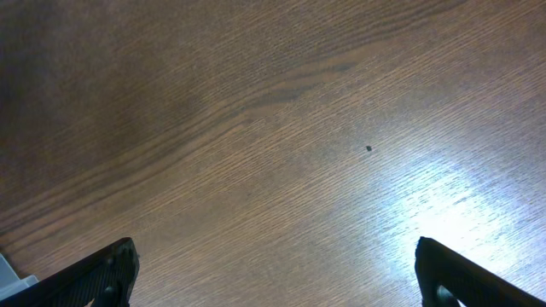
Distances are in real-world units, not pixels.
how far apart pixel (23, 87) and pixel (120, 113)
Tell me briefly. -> They're about 8.3 cm apart.
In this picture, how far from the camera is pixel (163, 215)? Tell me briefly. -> It's 23.9 cm away.
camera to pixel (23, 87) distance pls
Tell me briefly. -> Maybe 22.9 cm.
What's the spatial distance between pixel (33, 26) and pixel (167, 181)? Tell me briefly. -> Looks like 16.7 cm.
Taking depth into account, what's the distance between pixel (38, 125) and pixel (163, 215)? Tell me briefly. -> Around 12.9 cm.
